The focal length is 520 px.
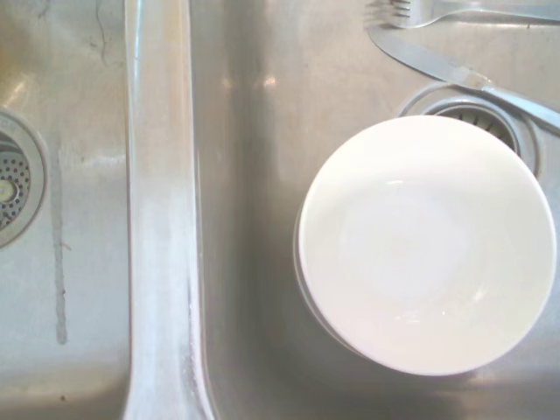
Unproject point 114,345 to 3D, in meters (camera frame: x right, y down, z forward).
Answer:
(-0.132, 0.101, 0.402)

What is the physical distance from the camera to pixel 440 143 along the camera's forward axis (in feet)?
1.03

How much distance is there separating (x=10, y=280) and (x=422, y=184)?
1.030 ft

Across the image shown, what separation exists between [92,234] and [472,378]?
310mm

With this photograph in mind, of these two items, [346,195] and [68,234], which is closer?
[346,195]

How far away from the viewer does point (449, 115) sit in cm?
41.5

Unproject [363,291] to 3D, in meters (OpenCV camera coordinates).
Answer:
(0.047, 0.049, 0.324)

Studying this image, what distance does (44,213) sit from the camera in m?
0.41

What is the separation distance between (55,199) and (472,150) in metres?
0.31

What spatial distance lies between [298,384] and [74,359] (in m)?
0.17

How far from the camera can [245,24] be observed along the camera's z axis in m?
0.42

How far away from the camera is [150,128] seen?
0.713 ft

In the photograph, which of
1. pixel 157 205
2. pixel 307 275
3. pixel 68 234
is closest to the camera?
pixel 157 205

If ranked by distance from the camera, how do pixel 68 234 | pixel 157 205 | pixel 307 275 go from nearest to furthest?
pixel 157 205
pixel 307 275
pixel 68 234

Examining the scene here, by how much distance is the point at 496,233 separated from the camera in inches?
12.70

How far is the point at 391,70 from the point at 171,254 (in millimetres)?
275

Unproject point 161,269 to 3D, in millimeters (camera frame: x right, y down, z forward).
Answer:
(-51, 23, 213)

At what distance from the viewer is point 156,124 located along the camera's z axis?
0.22 metres

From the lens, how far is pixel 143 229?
214 mm

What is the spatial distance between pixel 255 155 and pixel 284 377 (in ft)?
0.56

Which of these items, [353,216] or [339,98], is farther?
[339,98]

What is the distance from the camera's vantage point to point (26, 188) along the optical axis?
1.349 feet

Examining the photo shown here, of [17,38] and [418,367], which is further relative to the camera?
[17,38]
